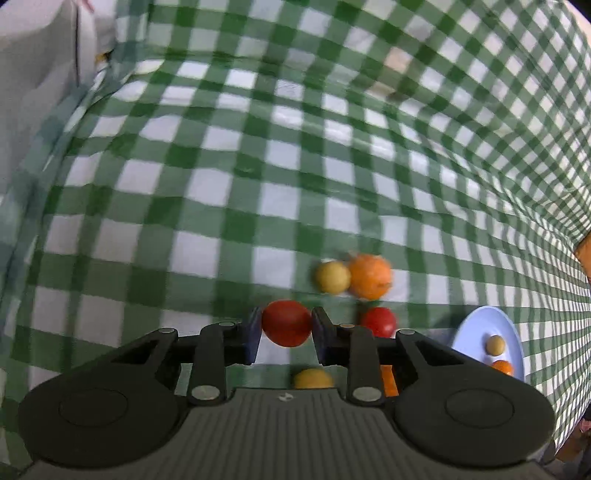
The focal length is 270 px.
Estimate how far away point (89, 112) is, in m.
0.20
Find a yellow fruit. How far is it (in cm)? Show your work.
Location: (333, 276)
Edges: (315, 277), (350, 277)
Span in pixels = 350 - 315 = 35 px
Actual span ≈ 2.8 cm
Distance from the camera = focal length · actual span / span in pixels = 270 · 2.8 / 35 = 21.6 cm
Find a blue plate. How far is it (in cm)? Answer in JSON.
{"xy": [485, 322], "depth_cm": 25.9}
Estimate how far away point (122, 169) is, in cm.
19.1
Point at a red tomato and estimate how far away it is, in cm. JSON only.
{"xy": [286, 319], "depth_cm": 14.3}
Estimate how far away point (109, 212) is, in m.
0.17
